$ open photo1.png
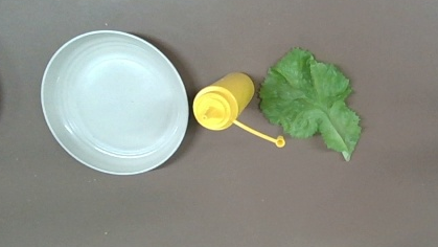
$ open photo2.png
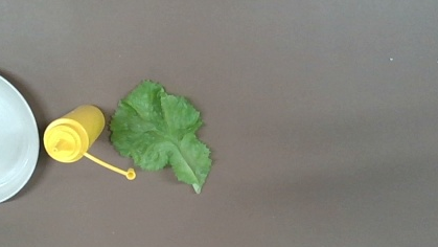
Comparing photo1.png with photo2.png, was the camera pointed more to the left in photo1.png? yes
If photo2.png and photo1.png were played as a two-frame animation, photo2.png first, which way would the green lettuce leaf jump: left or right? right
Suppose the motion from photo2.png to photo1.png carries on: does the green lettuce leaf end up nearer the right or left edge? right
